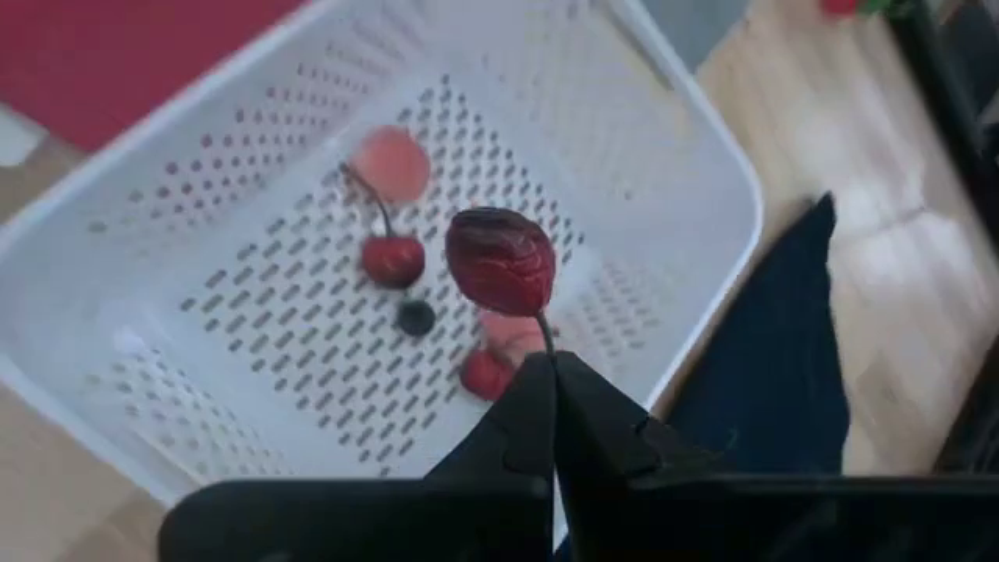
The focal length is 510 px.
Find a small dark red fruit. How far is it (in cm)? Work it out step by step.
Location: (394, 259)
Opposite edges: (362, 263), (423, 263)
Size in pixels = 423 - 362 = 61 px
Physical size ~ 2.5 cm
Depth = focal length * physical size / size in pixels = 510 * 2.5 / 61 = 20.9 cm
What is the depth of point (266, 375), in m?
0.20
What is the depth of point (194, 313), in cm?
18.6
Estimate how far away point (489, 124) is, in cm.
24.2
